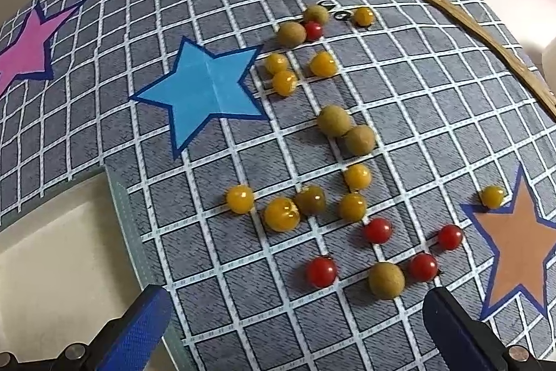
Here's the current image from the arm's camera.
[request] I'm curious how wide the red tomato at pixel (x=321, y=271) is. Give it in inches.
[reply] 0.9 inches
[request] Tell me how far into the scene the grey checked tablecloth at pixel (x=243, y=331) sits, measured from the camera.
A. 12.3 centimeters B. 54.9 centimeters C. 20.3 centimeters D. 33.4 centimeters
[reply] C. 20.3 centimeters
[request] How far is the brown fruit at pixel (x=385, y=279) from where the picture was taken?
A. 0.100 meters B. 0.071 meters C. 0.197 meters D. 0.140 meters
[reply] C. 0.197 meters
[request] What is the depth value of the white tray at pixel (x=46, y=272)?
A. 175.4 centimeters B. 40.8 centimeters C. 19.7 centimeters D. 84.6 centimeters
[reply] C. 19.7 centimeters
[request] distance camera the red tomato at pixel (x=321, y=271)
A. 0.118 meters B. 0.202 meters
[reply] B. 0.202 meters
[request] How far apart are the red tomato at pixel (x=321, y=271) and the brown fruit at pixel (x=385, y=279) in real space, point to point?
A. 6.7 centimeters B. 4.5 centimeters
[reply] B. 4.5 centimeters
